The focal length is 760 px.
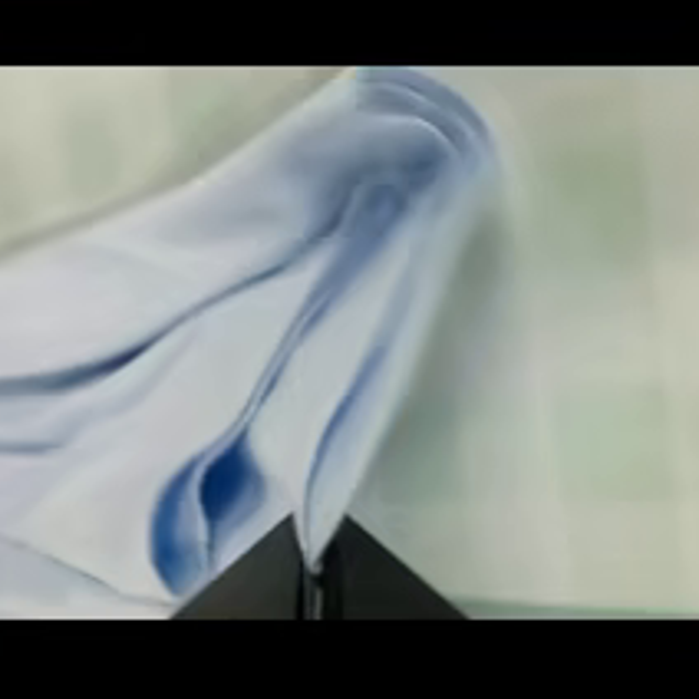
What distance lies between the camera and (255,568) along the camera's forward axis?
0.489 feet

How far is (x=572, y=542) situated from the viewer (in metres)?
0.292

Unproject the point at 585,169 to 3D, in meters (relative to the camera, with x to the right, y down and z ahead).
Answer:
(0.078, -0.059, 0.258)

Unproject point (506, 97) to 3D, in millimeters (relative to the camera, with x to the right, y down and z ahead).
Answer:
(54, -87, 269)

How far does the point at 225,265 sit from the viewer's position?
0.321 meters

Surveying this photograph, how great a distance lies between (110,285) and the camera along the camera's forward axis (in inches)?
13.88

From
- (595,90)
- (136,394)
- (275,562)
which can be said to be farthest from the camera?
(136,394)

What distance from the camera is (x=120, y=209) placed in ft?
1.213

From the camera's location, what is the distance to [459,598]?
0.317 meters

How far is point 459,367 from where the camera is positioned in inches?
11.86

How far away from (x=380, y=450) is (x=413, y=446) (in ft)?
0.049

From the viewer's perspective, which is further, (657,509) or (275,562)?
(657,509)

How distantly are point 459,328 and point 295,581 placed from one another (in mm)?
166

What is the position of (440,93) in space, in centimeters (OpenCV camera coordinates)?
(3.3, -9.3, 28.2)

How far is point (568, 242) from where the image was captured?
0.880ft

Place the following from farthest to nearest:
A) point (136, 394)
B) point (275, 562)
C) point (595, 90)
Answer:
1. point (136, 394)
2. point (595, 90)
3. point (275, 562)

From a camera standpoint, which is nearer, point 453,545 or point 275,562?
point 275,562

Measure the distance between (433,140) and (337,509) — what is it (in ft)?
0.527

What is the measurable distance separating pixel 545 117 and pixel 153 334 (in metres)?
0.187

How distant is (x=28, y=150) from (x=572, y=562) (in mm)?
333

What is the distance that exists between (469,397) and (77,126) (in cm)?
23.4

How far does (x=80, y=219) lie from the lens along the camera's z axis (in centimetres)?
38.6
